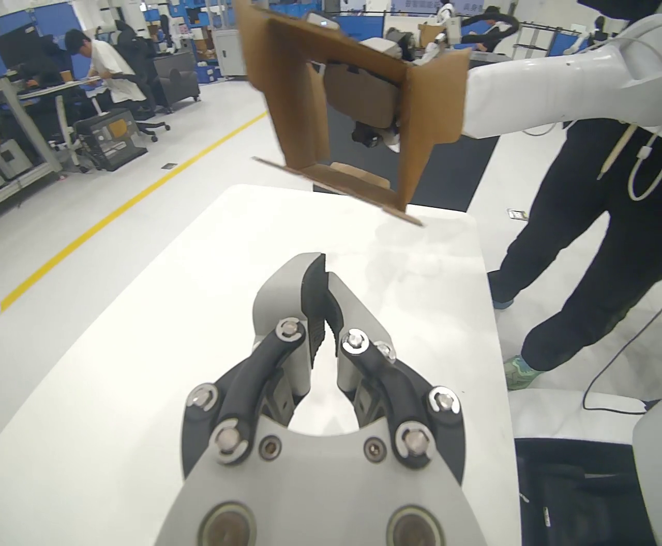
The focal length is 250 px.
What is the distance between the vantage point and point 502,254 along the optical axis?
1.420 m

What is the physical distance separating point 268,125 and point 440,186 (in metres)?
2.616

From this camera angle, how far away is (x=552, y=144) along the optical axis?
99.48 inches

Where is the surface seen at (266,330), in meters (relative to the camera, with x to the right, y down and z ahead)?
(-0.022, 0.021, 0.098)

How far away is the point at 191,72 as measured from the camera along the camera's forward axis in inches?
139.05

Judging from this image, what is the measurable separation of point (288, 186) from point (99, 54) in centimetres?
226.4

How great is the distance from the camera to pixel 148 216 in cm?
168.7

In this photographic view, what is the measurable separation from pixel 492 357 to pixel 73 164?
3.527m

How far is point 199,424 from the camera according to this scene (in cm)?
6.7

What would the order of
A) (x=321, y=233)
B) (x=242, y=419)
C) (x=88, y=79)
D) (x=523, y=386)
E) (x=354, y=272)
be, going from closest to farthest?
(x=242, y=419) → (x=354, y=272) → (x=321, y=233) → (x=523, y=386) → (x=88, y=79)

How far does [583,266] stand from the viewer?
4.424 feet

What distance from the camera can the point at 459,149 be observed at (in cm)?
91.3

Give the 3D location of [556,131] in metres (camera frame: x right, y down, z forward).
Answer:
(2.917, -1.802, 2.829)

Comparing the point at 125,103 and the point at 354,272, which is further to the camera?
the point at 125,103

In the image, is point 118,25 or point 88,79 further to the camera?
point 118,25

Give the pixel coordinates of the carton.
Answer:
(311,98)

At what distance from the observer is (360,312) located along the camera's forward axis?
0.335ft

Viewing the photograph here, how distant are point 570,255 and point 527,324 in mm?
730
